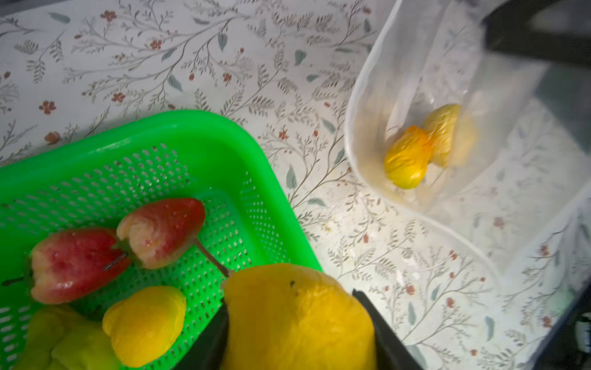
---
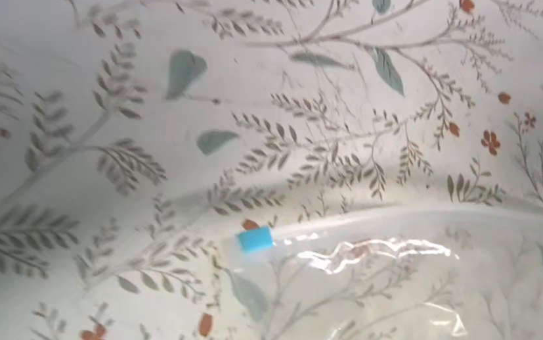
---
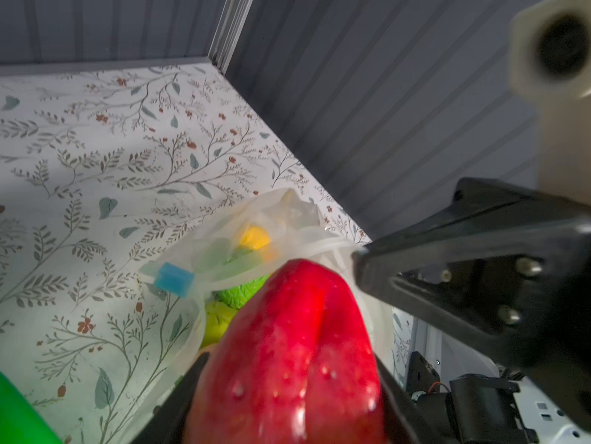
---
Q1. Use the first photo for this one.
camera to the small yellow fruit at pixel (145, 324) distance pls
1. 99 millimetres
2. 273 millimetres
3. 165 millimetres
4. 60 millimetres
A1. 3.

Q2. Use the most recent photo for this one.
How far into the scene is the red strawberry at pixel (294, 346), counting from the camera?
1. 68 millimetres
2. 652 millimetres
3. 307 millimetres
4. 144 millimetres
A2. 1.

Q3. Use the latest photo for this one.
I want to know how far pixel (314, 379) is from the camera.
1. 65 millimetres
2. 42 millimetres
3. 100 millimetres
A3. 1.

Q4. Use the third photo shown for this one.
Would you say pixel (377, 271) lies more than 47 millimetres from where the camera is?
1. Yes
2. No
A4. 1.

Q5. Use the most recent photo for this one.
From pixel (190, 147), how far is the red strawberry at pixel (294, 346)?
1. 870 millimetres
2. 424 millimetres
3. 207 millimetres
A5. 2.

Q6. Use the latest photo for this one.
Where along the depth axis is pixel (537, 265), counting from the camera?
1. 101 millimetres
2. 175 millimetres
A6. 1.

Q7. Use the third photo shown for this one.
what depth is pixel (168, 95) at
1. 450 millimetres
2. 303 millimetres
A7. 1.

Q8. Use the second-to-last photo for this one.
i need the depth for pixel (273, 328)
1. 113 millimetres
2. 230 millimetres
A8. 2.

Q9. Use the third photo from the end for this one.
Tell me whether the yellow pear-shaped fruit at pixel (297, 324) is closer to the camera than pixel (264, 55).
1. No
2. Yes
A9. 2.

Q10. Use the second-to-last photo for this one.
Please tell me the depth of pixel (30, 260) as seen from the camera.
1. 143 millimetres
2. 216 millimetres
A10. 2.

